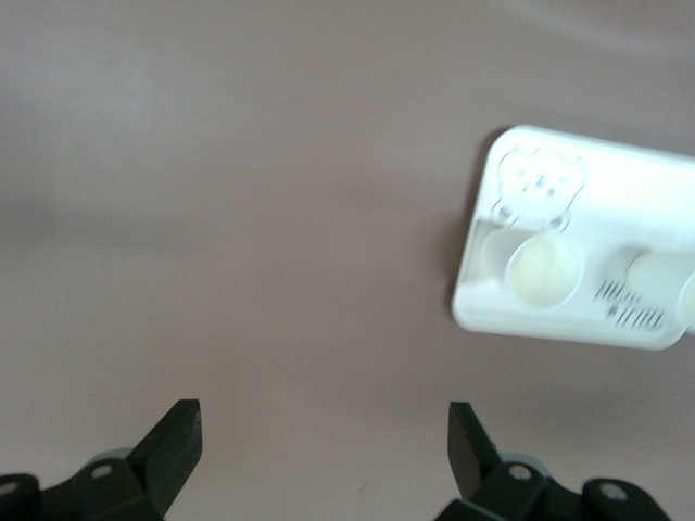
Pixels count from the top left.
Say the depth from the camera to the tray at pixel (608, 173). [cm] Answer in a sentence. Measured from the camera, the tray at pixel (608, 173) is 45.3cm away.
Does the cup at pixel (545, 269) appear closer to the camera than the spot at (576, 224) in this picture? yes
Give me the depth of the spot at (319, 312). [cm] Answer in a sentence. The spot at (319, 312) is at a depth of 45.9cm.
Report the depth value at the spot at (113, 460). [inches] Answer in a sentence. Along the camera's viewing axis, the spot at (113, 460) is 4.4in out.
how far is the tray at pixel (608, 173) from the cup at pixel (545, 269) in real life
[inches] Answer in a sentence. The direct distance between the cup at pixel (545, 269) and the tray at pixel (608, 173) works out to 5.8in.
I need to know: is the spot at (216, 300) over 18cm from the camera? yes
